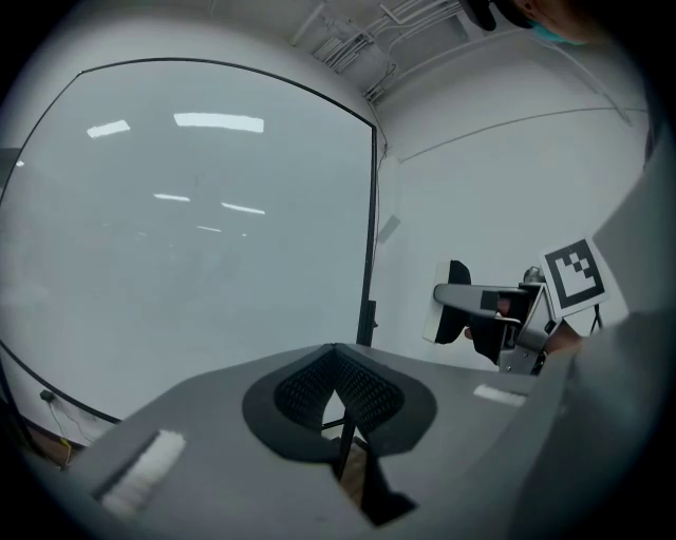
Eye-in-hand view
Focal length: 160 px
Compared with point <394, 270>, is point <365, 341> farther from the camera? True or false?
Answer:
False.
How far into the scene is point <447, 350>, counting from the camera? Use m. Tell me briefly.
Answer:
Around 0.648 metres.
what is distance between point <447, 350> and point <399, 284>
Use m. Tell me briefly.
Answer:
approx 0.452 metres
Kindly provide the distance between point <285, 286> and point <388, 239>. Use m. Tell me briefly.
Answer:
Roughly 0.906 metres.
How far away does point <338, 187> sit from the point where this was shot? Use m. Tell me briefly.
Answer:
Roughly 0.347 metres from the viewpoint.
